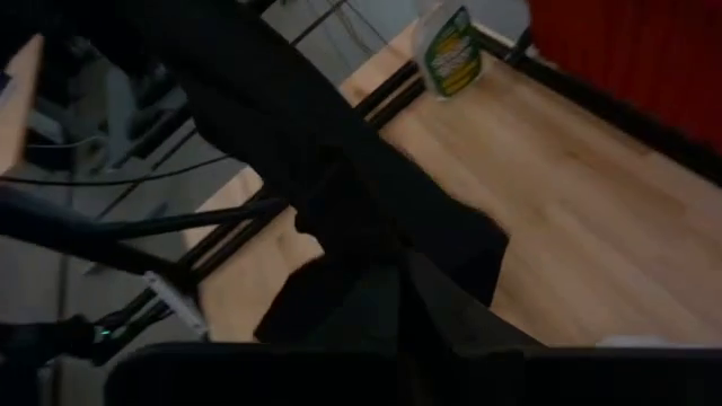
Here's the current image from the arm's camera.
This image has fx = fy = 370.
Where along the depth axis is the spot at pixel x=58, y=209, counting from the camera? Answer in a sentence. The spot at pixel x=58, y=209 is at a depth of 54.6 cm.
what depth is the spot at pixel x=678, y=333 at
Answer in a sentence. Along the camera's viewing axis, the spot at pixel x=678, y=333 is 38.2 cm out.
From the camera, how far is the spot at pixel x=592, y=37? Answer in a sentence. Measured from the camera, the spot at pixel x=592, y=37 is 44.7 cm away.
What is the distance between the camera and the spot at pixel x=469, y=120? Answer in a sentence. The distance from the camera to the spot at pixel x=469, y=120 is 62.1 cm.
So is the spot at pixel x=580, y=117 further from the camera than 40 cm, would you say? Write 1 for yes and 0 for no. 1
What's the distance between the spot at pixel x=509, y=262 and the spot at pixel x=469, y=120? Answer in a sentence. The distance of the spot at pixel x=509, y=262 from the spot at pixel x=469, y=120 is about 25.8 cm.
